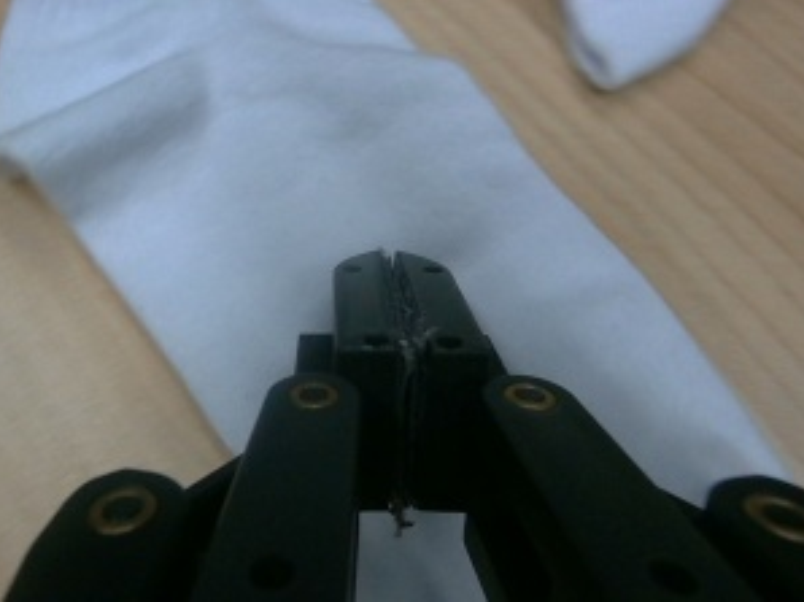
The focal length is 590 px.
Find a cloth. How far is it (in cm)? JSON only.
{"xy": [246, 141], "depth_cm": 12.2}
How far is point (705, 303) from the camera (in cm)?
11.8
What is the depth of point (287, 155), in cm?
12.2
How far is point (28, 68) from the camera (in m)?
0.125
